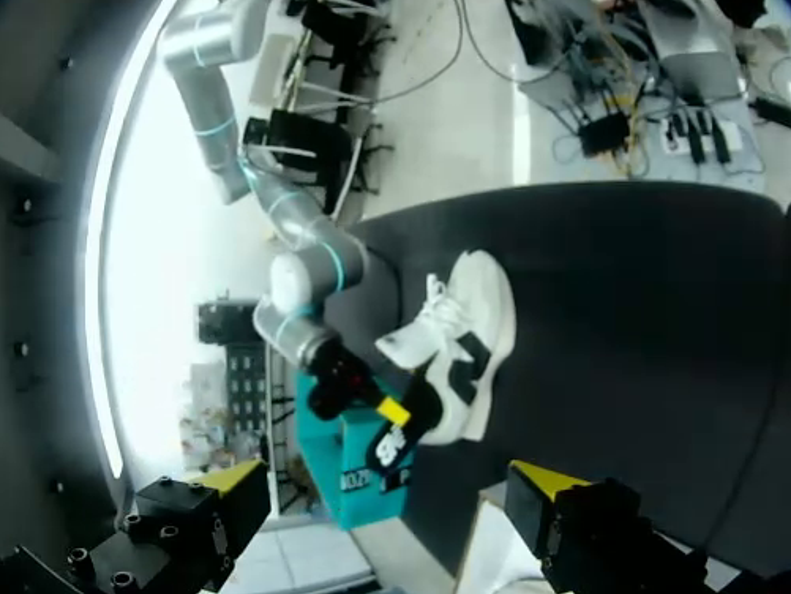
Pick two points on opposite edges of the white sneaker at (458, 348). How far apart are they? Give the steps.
True size ≈ 21.7 cm
Endpoints: (428, 281), (489, 416)
Size in the image = √((489 - 428)² + (416 - 281)²) = 148 px
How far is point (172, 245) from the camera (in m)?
2.58
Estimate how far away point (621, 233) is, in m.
0.29
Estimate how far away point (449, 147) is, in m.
1.64
